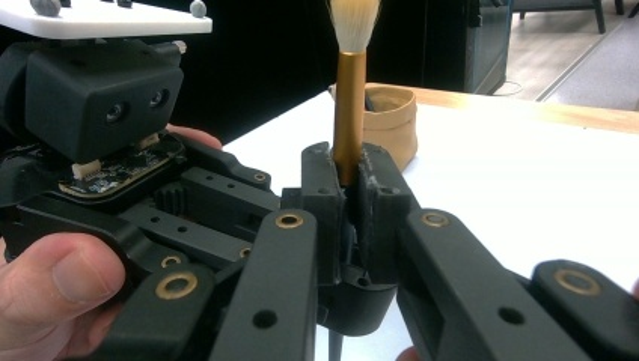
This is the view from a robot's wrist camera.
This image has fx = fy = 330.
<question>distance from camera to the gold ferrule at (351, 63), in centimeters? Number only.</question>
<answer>8.9</answer>
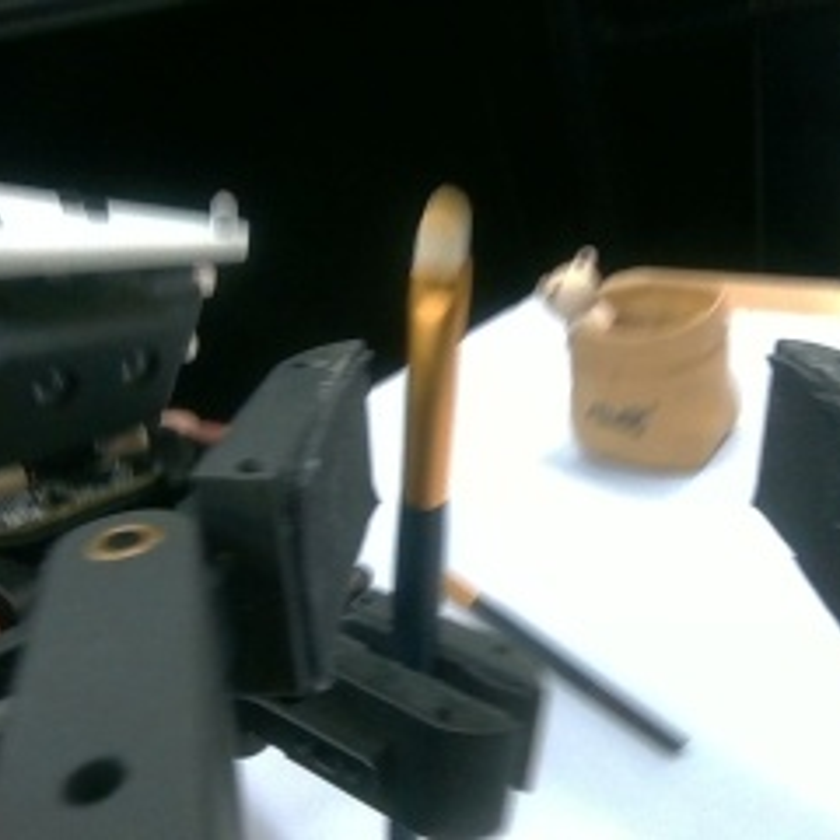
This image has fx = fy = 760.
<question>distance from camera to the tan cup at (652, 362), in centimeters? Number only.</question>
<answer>34.1</answer>
